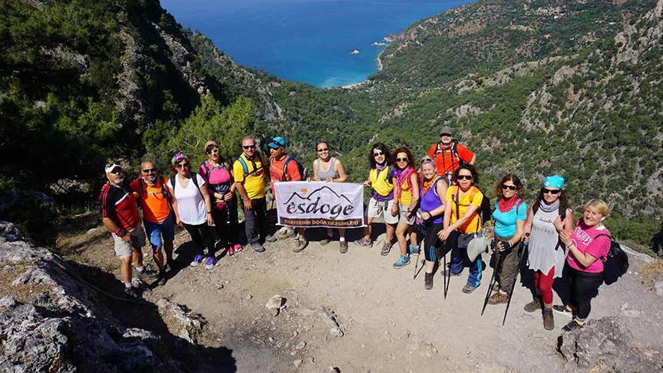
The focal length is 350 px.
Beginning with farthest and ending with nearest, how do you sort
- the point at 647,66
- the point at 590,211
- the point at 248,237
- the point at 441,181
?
the point at 647,66 → the point at 248,237 → the point at 441,181 → the point at 590,211

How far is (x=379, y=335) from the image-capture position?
5.27 meters

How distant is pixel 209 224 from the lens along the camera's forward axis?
633 cm

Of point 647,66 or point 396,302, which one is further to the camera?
point 647,66

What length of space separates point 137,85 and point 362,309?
2822 cm

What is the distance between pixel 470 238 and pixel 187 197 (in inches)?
186

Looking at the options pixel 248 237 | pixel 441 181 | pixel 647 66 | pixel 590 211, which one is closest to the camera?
pixel 590 211

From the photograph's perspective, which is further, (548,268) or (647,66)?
(647,66)

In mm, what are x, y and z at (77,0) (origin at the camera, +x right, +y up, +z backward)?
(-21197, 15566, -29078)

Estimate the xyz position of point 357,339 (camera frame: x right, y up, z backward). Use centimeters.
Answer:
(39, -229, -520)

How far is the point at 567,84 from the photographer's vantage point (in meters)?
62.8

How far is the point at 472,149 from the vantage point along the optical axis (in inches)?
2704

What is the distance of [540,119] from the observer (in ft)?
208

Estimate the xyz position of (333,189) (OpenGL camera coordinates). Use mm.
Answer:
(49, -56, -6906)

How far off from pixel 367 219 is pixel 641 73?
205ft

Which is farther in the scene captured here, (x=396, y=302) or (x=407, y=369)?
(x=396, y=302)

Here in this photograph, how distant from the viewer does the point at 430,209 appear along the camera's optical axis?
221 inches

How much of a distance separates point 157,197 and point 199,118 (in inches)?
677

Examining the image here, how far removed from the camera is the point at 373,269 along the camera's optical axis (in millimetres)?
6742

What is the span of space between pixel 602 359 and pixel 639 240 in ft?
74.2

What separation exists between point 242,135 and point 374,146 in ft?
45.4

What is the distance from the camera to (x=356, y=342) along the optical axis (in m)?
5.15

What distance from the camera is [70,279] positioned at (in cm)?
479
